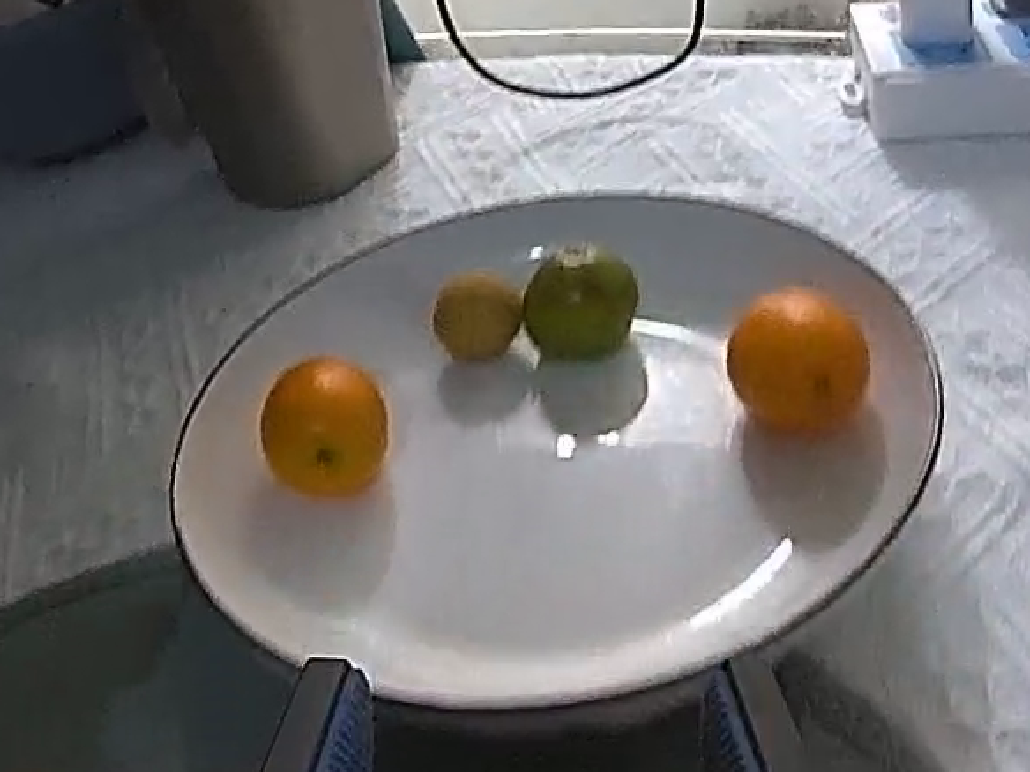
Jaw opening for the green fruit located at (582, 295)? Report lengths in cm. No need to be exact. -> It's about 3cm across.
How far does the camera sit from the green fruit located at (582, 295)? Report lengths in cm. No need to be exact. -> Approximately 28cm.
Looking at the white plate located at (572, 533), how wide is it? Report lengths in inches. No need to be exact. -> That'd be about 7in.
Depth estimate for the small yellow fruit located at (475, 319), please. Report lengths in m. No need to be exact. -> That's 0.29m.
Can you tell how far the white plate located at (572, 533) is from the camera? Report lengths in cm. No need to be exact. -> 25cm from the camera.
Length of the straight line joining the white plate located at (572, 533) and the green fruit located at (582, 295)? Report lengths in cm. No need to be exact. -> It's about 7cm.
